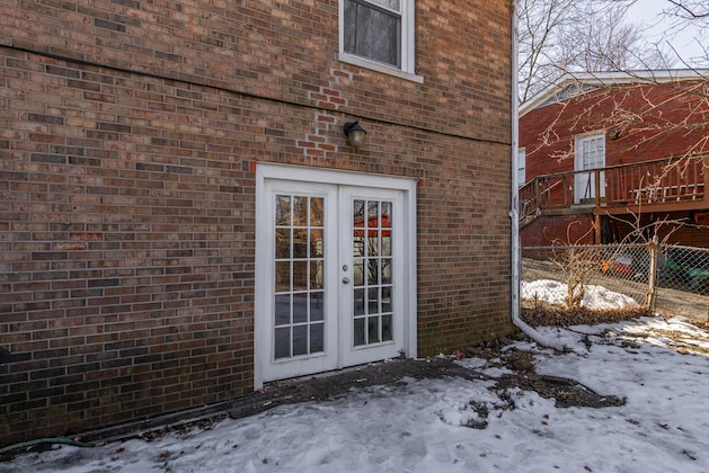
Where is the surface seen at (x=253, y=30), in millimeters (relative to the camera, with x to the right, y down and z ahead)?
(-937, -1902, 4026)

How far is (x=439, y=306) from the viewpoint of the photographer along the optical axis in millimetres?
5323

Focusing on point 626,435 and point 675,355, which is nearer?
point 626,435

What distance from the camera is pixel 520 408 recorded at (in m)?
3.77

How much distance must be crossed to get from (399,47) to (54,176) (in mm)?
3838

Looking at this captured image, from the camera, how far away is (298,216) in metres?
4.42

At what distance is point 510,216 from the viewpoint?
19.8 ft

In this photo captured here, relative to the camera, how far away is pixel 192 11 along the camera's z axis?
3729mm

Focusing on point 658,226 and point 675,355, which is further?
point 658,226

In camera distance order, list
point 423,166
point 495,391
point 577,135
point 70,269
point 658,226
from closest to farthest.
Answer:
point 70,269, point 495,391, point 423,166, point 658,226, point 577,135

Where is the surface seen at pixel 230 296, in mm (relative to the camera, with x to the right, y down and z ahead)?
(-1116, 543, 3920)

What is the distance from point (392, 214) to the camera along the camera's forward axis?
5.10 m

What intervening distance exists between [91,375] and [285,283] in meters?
1.78

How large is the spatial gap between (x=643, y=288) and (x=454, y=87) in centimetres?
731

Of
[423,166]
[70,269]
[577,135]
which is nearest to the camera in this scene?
[70,269]

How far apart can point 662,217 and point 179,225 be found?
13.3 meters

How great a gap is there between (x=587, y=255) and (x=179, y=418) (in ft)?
24.3

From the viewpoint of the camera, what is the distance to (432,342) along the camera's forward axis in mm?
5272

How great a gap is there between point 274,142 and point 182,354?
2.06 meters

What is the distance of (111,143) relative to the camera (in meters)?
3.39

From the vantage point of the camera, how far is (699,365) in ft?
16.1

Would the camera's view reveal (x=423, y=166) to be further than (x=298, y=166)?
Yes

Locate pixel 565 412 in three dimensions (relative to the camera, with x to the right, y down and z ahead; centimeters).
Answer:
(180, 151, 370)
